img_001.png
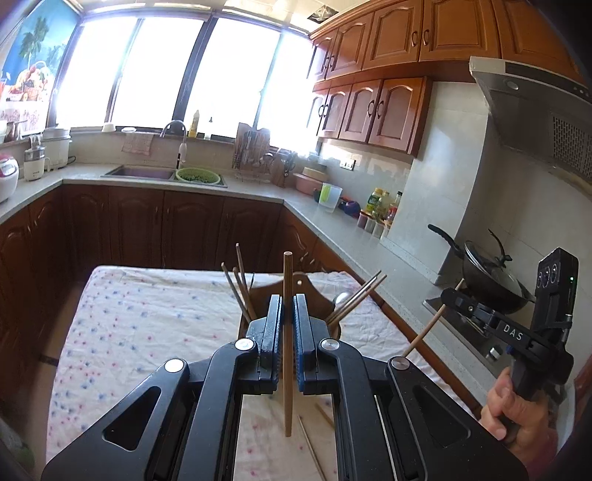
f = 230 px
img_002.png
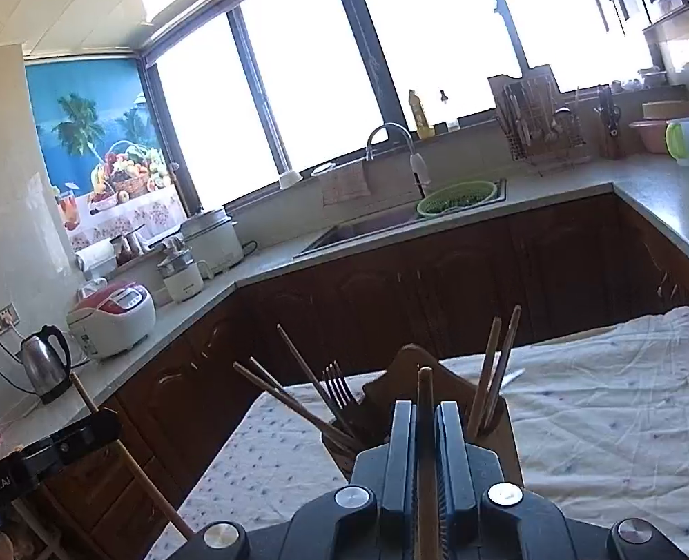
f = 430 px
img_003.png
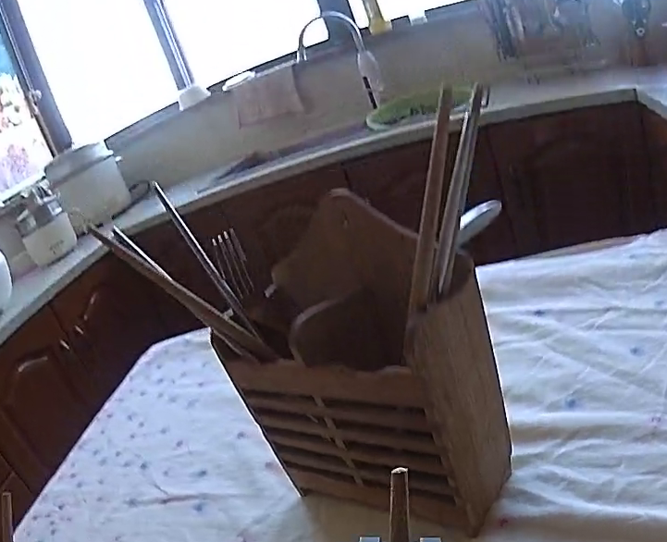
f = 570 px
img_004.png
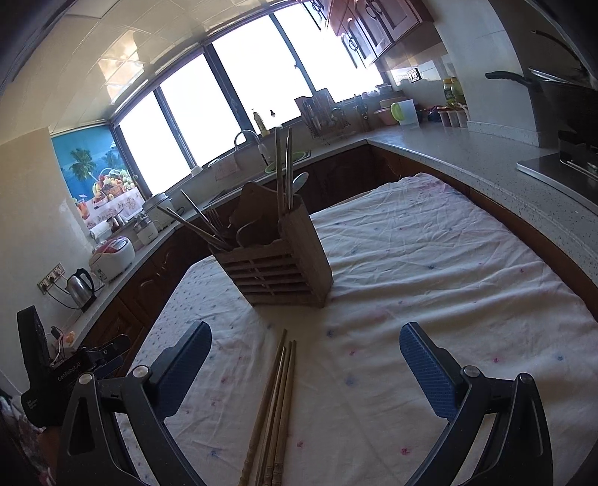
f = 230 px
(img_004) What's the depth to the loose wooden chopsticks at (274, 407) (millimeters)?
Measured from the camera, the loose wooden chopsticks at (274, 407) is 211 mm away.
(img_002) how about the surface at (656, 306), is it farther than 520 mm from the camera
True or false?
true
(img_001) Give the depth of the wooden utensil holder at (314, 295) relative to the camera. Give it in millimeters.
The distance between the lens and the wooden utensil holder at (314, 295) is 352 mm.
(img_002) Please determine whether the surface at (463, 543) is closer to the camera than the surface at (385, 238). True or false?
true
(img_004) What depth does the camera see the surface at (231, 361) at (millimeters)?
Relative to the camera, the surface at (231, 361) sits at a depth of 296 mm.
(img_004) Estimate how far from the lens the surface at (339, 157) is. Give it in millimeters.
The surface at (339, 157) has a depth from the camera of 1225 mm.
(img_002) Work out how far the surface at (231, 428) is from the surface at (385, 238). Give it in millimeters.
The actual distance between the surface at (231, 428) and the surface at (385, 238) is close to 889 mm.
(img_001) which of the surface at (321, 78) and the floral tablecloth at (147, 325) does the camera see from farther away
Of the surface at (321, 78) and the floral tablecloth at (147, 325), the one with the larger depth is the surface at (321, 78).
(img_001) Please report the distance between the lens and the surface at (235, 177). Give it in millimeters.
Along the camera's viewing axis, the surface at (235, 177) is 1649 mm out.
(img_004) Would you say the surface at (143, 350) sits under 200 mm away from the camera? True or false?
false
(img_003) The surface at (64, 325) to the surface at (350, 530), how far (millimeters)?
The 3D distance between the surface at (64, 325) and the surface at (350, 530) comes to 1255 mm.
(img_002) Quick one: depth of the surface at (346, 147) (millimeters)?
Seen from the camera, the surface at (346, 147) lies at a depth of 2108 mm.
